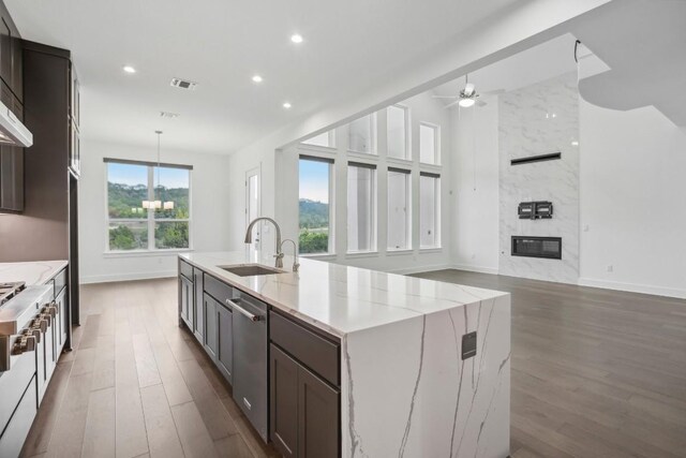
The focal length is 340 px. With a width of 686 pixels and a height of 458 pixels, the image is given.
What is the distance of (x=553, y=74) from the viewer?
6.95m

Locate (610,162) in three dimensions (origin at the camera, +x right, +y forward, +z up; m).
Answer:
(4.84, 6.15, 1.20)

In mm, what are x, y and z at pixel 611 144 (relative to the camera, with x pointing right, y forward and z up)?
(4847, 6137, 1529)

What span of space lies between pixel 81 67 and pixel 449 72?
389cm

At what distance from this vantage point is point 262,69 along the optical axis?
3.81 metres

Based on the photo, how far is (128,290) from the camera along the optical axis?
6.12 m

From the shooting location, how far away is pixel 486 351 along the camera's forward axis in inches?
64.1

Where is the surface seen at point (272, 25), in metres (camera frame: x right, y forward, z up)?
(-0.62, 2.98, 1.79)

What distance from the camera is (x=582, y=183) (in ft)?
21.4

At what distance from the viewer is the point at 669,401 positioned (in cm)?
231

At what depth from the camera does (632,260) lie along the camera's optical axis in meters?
5.87

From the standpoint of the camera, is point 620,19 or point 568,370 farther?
point 568,370

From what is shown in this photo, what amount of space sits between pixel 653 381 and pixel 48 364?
441 cm

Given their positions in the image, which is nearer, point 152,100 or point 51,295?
point 51,295

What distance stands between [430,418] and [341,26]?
3.05m

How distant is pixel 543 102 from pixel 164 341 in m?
8.04

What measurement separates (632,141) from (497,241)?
3.15m

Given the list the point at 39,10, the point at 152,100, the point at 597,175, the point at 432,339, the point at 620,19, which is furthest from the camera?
the point at 597,175

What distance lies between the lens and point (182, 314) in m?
3.85

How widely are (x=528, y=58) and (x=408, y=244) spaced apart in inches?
179

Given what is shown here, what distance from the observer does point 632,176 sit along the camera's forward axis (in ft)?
19.3

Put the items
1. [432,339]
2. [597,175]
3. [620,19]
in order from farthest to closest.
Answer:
[597,175] → [620,19] → [432,339]

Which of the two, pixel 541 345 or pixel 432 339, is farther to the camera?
pixel 541 345
